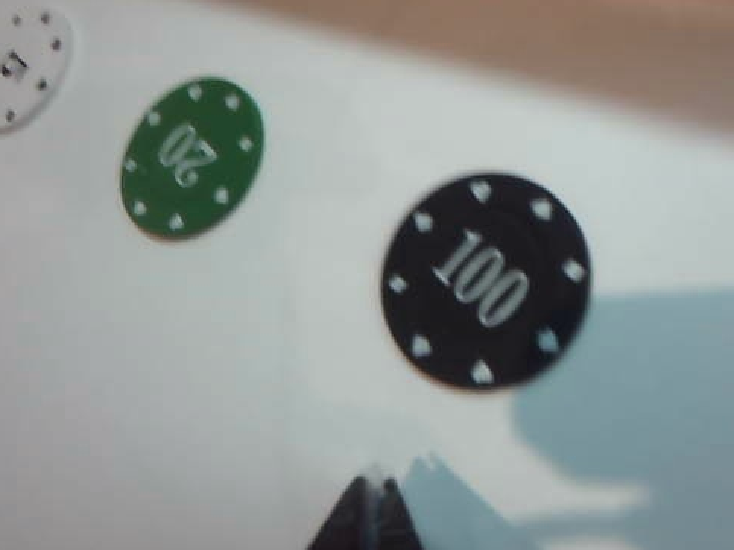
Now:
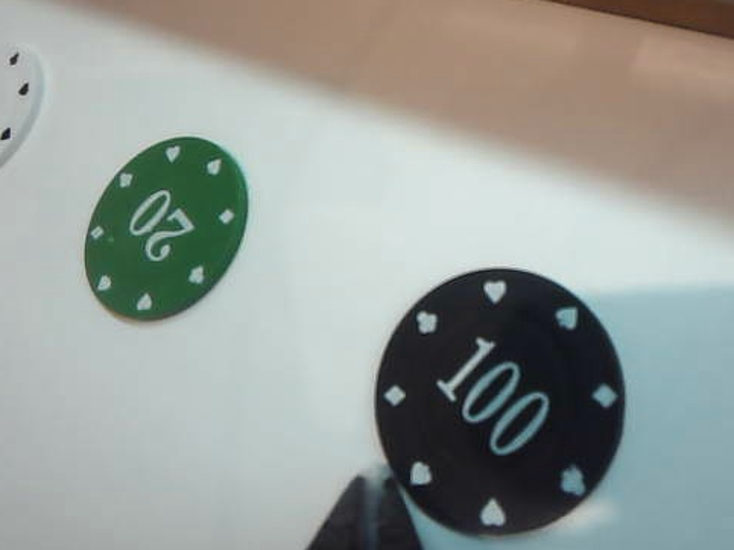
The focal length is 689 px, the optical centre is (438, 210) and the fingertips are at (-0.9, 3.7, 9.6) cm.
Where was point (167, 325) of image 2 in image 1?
[198, 240]
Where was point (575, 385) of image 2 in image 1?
[549, 264]
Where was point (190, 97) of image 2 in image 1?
[208, 44]
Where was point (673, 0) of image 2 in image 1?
out of view
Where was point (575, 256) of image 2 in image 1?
[549, 157]
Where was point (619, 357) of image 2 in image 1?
[586, 239]
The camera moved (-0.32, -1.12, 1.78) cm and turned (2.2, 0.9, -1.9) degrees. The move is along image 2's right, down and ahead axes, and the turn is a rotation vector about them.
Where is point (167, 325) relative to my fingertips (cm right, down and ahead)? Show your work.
In image 1: (198, 240)
Lens distortion: small
Without the rotation = (198, 240) rotated by (-2.2, -0.9, 1.9) degrees = (184, 259)
Disparity in y = 259 - 325 = -66 px
Pixels from centre = 259 - 210 = 49 px
Depth = (focal length * move down - pixels from centre * move ahead) / disparity = (689 * (-1.12) - 49 * 1.78) / (-66) = (-771.68 - 87.22) / (-66) = -858.9 / (-66) = 13.0 cm
Right of the camera = (x - centre x) * depth / focal length = (167 - 438) * 13.0 / 689 = -5.1 cm
Down from the camera = (y - centre y) * depth / focal length = (325 - 210) * 13.0 / 689 = 2.2 cm
Offset = (right, down, depth) - fingertips = (-5.1, 2.2, 13.0) - (-0.9, 3.7, 9.6) = (-4.2, -1.5, 3.4) cm
Between the fingers? no
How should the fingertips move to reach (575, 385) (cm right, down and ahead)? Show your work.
In image 1: (549, 264)
Lens distortion: small
Without the rotation = (549, 264) rotated by (-2.2, -0.9, 1.9) degrees = (536, 294)
Disparity in y = 294 - 385 = -91 px
Pixels from centre = 294 - 210 = 84 px
Depth = (focal length * move down - pixels from centre * move ahead) / disparity = (689 * (-1.12) - 84 * 1.78) / (-91) = (-771.68 - 149.52) / (-91) = -921.2 / (-91) = 10.1 cm
Right of the camera = (x - centre x) * depth / focal length = (575 - 438) * 10.1 / 689 = 2.0 cm
Down from the camera = (y - centre y) * depth / focal length = (385 - 210) * 10.1 / 689 = 2.6 cm
Offset = (right, down, depth) - fingertips = (2.0, 2.6, 10.1) - (-0.9, 3.7, 9.6) = (2.9, -1.1, 0.5) cm
Between the fingers? maybe
